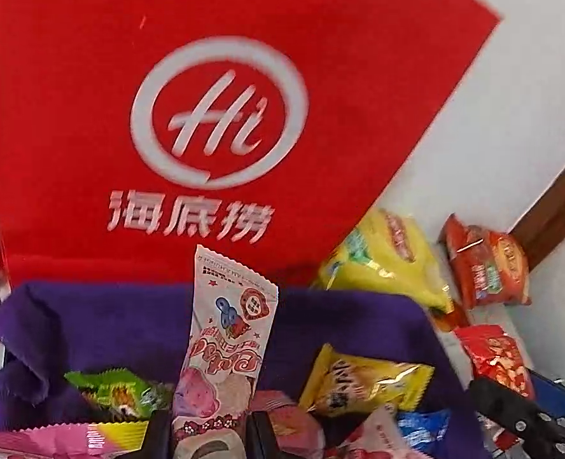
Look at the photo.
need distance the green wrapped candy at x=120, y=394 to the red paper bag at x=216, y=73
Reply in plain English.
It comes to 15.3 cm.
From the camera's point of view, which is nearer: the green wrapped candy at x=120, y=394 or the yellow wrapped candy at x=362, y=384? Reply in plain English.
Should be the green wrapped candy.
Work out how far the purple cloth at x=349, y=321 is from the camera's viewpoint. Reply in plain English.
Looks like 31.1 cm.
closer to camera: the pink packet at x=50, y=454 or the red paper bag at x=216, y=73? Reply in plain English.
That's the pink packet.
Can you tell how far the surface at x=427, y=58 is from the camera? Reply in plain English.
The surface at x=427, y=58 sits about 17.7 cm away.
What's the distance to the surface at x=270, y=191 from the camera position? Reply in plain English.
About 22.2 cm.
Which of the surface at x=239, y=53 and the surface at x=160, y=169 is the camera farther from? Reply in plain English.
The surface at x=160, y=169, by depth.
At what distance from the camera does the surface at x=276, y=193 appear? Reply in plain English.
Maybe 22.4 cm.
